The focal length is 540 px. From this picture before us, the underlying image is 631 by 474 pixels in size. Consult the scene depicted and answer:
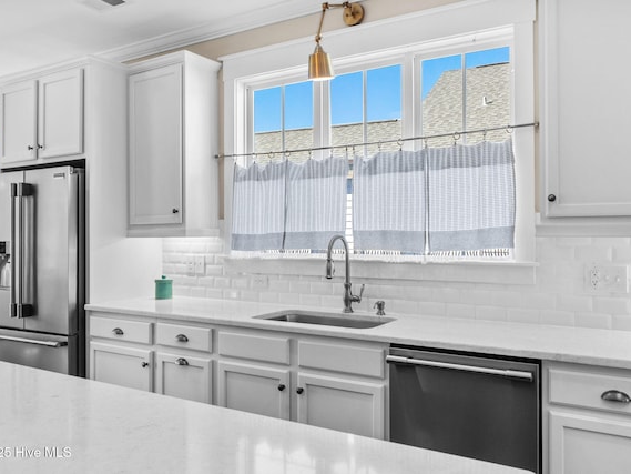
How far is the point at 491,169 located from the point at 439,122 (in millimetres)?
427

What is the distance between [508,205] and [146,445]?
7.08ft

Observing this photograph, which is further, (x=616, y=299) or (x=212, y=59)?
(x=212, y=59)

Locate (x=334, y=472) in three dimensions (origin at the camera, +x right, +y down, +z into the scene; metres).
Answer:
(0.03, 0.42, 0.96)

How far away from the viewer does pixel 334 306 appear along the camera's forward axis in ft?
10.7

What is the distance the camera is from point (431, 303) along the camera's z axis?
9.72 feet

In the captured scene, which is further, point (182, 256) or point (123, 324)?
point (182, 256)

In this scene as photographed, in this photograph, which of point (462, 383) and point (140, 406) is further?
point (462, 383)

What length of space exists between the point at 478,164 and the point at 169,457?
2225mm

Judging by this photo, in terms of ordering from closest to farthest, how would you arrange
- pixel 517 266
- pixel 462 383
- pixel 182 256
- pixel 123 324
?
1. pixel 462 383
2. pixel 517 266
3. pixel 123 324
4. pixel 182 256

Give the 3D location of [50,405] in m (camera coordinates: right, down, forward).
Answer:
(-0.66, 0.42, 1.34)

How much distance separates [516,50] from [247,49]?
1.78 metres

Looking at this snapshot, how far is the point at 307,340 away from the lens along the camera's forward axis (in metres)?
2.58

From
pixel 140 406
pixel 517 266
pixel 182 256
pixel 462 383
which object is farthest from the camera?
pixel 182 256

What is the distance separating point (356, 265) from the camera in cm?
320

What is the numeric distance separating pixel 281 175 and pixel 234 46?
103cm

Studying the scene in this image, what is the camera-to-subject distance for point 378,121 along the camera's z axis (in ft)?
10.4

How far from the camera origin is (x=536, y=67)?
2668mm

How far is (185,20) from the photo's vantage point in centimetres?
368

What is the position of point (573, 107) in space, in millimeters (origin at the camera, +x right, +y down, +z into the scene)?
(1077, -541, 2224)

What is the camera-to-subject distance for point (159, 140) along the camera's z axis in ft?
11.9

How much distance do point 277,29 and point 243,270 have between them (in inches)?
63.1

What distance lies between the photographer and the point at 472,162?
279 cm
